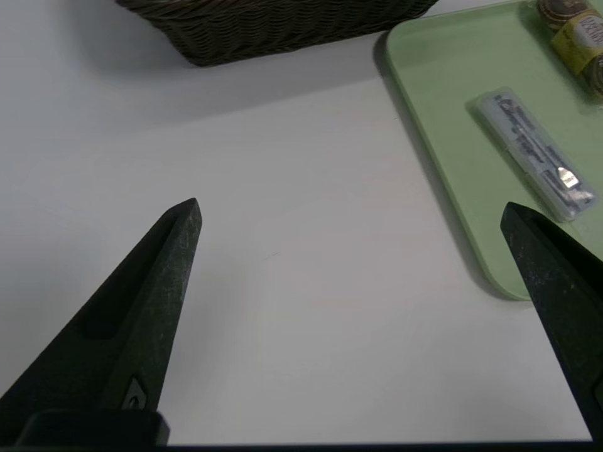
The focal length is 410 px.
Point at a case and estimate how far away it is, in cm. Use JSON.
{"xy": [538, 154], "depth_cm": 33.2}
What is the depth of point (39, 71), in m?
0.334
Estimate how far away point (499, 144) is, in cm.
34.4
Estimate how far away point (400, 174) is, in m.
0.330
